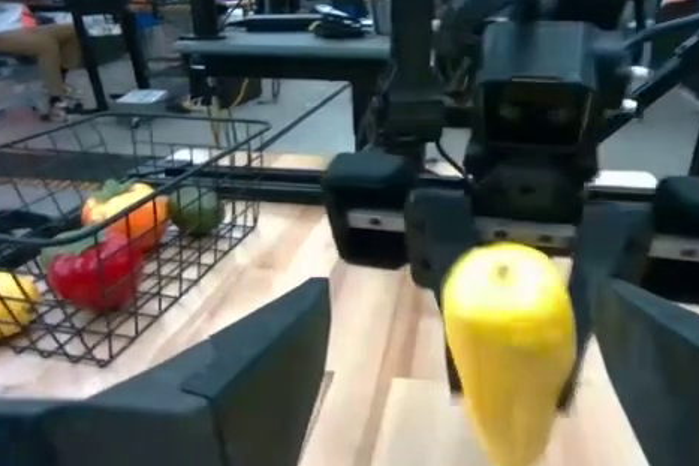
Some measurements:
Operator: Report the depth value at the yellow corn cob at (508, 306). Give it in cm. Answer in JSON.
Robot: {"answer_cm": 14}
Operator: How wide must the gripper open to fit around the yellow corn cob at (508, 306)? Give it in cm. Answer in JSON.
Robot: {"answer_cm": 4}
